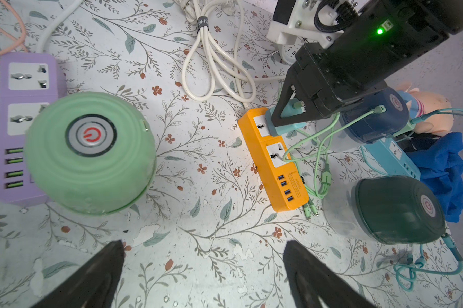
Q: What is the projected distance from the fingertips to the dark green grinder located at (397, 210) along the approach direction?
[A] 10.3cm
[B] 17.7cm
A: [A]
Q: Along the approach direction, how far is the navy blue grinder located at (373, 117) past the fingertips?
[A] 42.2cm
[B] 29.8cm
[C] 14.8cm
[D] 21.0cm
A: [D]
Q: Should the TCP slide left or right to align with the purple power strip located at (26, 79)?
[A] right
[B] left
A: [B]
Q: How should the TCP move, along its own three axes, to reach the mint green grinder located at (90, 152)?
[A] left by 7.4cm / up by 3.9cm / forward by 3.5cm
[B] right by 7.4cm / up by 3.9cm / forward by 3.5cm
[C] right by 7.4cm / down by 3.9cm / forward by 3.5cm
[D] left by 7.4cm / down by 3.9cm / forward by 3.5cm
A: [A]
Q: For this image, determine the depth of the orange power strip located at (274, 165).
[A] 26.0cm
[B] 12.1cm
[C] 17.7cm
[D] 8.2cm
A: [A]
Q: What's the sideways correction so the jaws line up with the orange power strip located at (274, 165)?
[A] left by 10.1cm
[B] right by 10.1cm
A: [B]
Q: What is the remaining forward travel for the fingers to reach the purple power strip located at (26, 79)?
[A] 3.9cm
[B] 5.9cm
[C] 13.7cm
[D] 9.0cm
A: [C]
Q: How much do I need to move up or down, in my own frame, to center the gripper on the navy blue grinder located at (373, 117)?
A: up by 1.0cm
